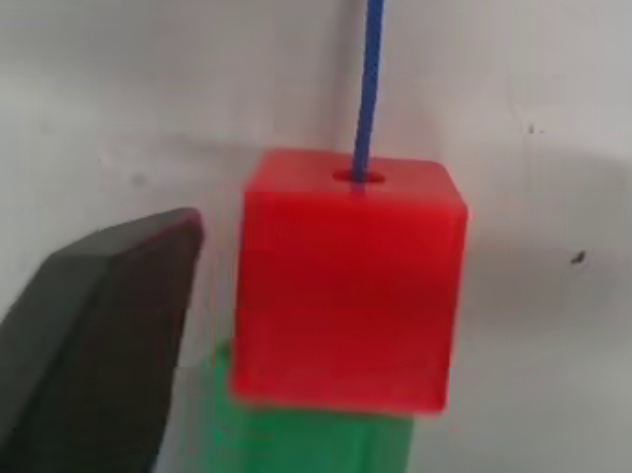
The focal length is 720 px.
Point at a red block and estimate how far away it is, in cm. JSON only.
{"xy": [347, 276], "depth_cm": 8.9}
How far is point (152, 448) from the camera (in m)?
0.086
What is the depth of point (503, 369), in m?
0.119
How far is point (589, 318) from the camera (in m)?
0.118
